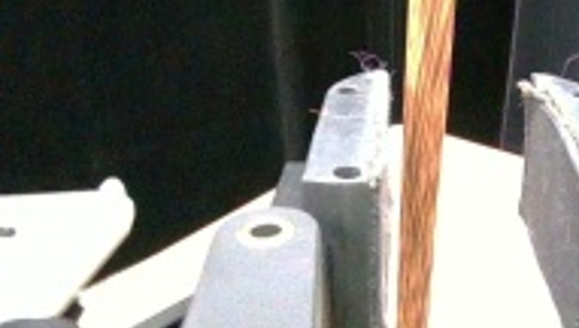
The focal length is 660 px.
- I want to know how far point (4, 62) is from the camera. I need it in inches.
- 42.9 in.
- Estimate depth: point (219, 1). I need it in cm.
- 126.9 cm.
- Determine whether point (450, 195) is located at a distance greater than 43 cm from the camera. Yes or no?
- Yes.
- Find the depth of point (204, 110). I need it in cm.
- 133.2 cm.
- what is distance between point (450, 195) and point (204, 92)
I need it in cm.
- 83.9 cm.
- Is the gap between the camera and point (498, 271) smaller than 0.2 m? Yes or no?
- No.
